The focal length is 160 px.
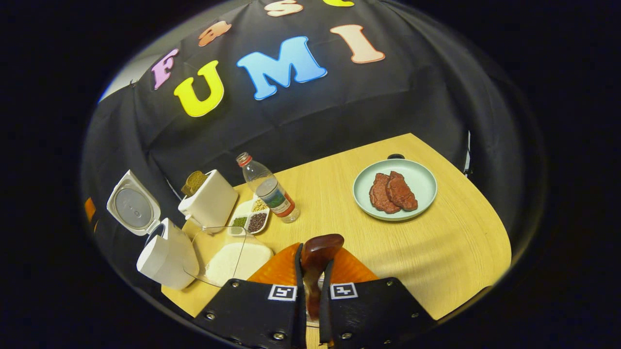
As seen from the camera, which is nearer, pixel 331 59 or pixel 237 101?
pixel 331 59

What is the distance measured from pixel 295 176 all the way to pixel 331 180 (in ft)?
0.483

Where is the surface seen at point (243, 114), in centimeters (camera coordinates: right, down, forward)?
(-29.5, -30.6, 57.9)

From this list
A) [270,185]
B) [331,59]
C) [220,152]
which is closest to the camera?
[270,185]

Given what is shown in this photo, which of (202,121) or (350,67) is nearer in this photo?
(350,67)

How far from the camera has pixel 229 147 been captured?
0.666 metres

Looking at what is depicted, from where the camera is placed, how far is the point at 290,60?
17.55 inches

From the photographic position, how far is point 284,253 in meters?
0.113

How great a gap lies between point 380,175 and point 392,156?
0.121 meters

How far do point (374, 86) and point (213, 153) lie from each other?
2.714 ft

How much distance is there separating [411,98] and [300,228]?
71.2 centimetres

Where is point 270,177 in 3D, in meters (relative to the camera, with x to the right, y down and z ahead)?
(-0.087, 0.000, 0.320)

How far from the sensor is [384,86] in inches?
19.05

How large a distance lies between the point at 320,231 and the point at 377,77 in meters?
0.660

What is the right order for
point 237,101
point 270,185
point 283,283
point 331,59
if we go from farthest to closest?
1. point 237,101
2. point 331,59
3. point 270,185
4. point 283,283

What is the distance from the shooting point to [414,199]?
256 millimetres

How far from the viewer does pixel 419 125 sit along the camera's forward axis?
21.97 inches

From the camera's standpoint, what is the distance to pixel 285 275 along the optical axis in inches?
3.26

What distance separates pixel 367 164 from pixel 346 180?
0.094m

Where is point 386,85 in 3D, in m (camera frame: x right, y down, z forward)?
(0.308, -0.429, 0.480)

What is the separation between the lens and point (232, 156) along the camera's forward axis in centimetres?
69.2

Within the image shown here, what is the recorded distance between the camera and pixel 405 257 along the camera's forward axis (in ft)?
0.641

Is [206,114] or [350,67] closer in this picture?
[350,67]
